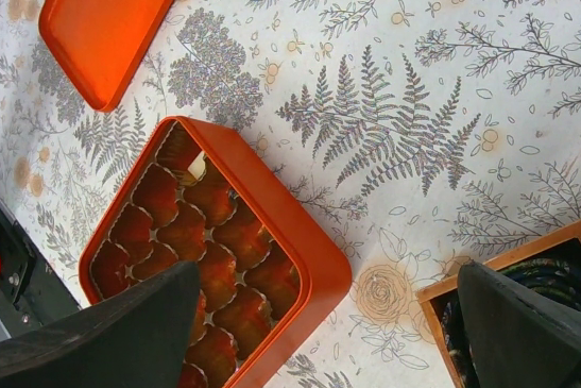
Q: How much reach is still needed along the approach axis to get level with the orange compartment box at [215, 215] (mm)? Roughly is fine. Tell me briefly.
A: Looks like 143 mm.
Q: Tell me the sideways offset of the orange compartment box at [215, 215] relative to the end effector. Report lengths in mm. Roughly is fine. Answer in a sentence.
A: That's 87 mm to the left.
